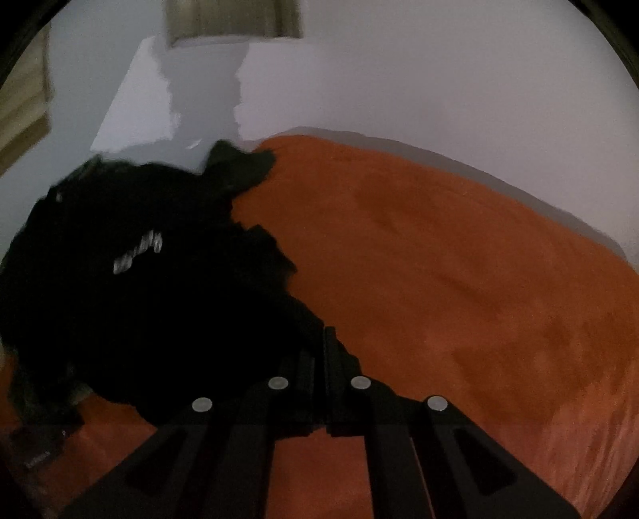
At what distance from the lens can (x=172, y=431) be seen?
0.173 feet

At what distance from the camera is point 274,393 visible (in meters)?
0.076

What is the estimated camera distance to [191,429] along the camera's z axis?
0.055m

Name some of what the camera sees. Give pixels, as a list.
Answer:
- white wall (399, 80)
- orange blanket (459, 279)
- tan hanging cloth (236, 17)
- garment (139, 300)
